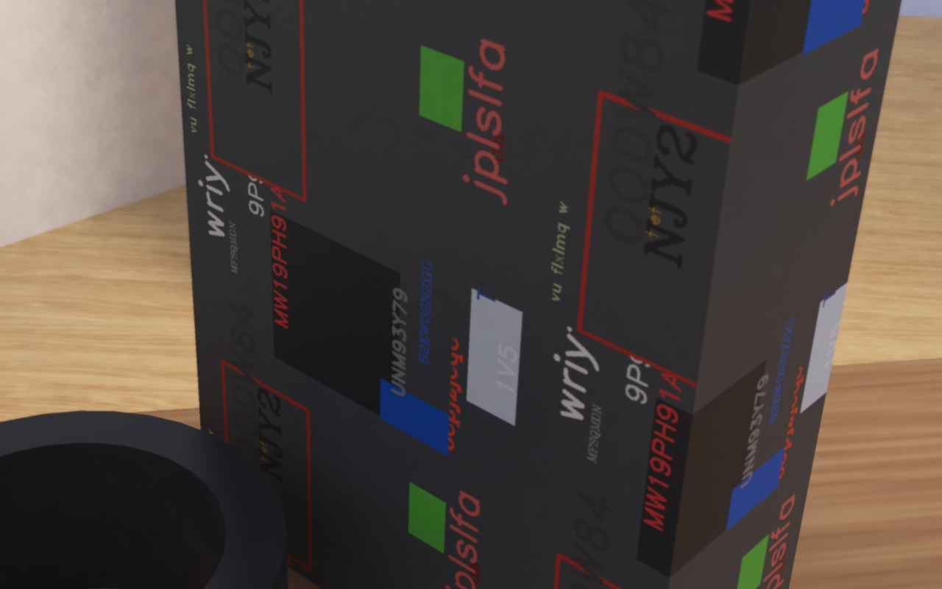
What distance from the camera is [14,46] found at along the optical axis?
328.9 cm

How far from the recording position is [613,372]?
316mm

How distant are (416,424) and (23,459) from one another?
4.03 inches

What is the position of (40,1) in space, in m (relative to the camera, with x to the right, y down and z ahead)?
(-0.904, -0.616, 3.288)

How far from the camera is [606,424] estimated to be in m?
0.323

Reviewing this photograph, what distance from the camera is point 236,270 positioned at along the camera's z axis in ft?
1.279

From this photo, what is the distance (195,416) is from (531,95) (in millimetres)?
220

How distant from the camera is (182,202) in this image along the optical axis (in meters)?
3.681

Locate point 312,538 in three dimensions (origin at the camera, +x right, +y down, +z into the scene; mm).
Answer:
(-42, 64, 413)

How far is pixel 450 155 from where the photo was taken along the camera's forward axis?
324 mm

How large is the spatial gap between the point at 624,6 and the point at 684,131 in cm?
2.5

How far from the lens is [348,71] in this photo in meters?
0.335

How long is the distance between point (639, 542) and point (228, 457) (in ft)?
0.372

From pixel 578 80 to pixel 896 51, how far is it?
15.129ft

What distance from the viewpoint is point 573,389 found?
32.6 cm

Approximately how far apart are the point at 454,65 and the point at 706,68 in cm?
6.0

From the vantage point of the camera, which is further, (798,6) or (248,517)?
(248,517)

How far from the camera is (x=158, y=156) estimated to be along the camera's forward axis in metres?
3.671

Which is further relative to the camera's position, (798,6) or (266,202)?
(266,202)

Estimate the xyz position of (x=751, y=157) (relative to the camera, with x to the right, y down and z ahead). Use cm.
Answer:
(5.1, -2.5, 28.4)

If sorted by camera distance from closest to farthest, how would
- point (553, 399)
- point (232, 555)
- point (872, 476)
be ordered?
point (553, 399) < point (232, 555) < point (872, 476)

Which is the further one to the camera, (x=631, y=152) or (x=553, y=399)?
(x=553, y=399)

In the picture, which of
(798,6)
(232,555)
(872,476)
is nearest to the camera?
(798,6)
